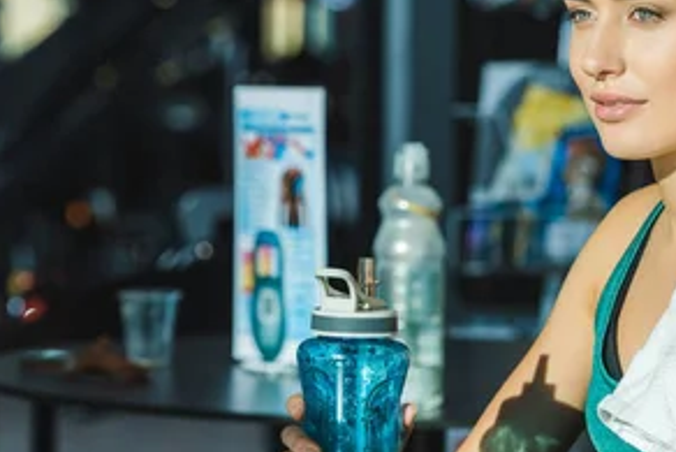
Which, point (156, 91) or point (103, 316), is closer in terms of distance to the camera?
point (103, 316)

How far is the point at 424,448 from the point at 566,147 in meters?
2.35

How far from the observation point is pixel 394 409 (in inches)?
90.6

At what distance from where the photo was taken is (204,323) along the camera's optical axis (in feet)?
25.8

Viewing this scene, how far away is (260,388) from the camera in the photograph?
399 centimetres

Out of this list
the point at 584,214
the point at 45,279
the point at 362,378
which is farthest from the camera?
the point at 45,279

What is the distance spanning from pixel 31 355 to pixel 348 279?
87.2 inches

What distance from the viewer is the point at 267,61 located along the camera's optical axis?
40.5 ft

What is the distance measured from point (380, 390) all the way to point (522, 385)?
53cm

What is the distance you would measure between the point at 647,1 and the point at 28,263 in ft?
35.5

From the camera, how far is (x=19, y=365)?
14.4 feet

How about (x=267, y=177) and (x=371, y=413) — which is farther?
(x=267, y=177)

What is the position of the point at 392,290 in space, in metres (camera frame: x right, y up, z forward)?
(0.06, -0.07, 3.76)

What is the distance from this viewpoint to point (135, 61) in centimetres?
1277

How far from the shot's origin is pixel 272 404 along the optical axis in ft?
12.3

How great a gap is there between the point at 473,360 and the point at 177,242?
7.93 metres

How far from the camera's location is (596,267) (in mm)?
2752

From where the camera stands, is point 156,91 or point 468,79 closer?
point 468,79

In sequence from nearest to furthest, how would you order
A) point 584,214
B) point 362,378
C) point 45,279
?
point 362,378 → point 584,214 → point 45,279

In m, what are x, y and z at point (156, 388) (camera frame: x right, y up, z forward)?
(-0.22, -0.19, 3.98)

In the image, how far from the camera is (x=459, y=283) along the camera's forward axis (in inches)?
251

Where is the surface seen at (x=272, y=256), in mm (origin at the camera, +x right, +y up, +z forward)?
(-82, -38, 4158)

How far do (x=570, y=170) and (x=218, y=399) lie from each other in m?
2.30
